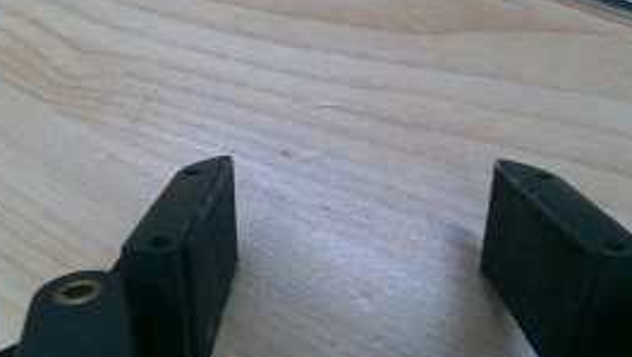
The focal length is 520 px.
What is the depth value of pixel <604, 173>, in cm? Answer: Approx. 11.7 cm.
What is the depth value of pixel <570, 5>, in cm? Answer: Approx. 14.4 cm.
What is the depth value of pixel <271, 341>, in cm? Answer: Approx. 9.9 cm.
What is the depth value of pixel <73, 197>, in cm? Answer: Approx. 11.4 cm.
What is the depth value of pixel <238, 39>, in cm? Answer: Approx. 13.7 cm.
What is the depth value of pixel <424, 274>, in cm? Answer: Approx. 10.5 cm.
